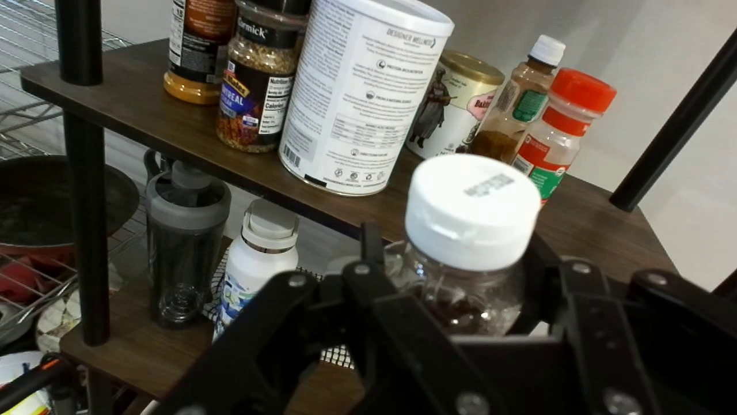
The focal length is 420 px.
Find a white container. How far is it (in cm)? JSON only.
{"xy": [375, 39], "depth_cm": 27.0}
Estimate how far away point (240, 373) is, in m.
0.09
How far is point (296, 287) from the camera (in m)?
0.11
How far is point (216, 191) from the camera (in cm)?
49.9
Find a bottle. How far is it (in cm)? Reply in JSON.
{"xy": [520, 102], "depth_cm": 42.9}
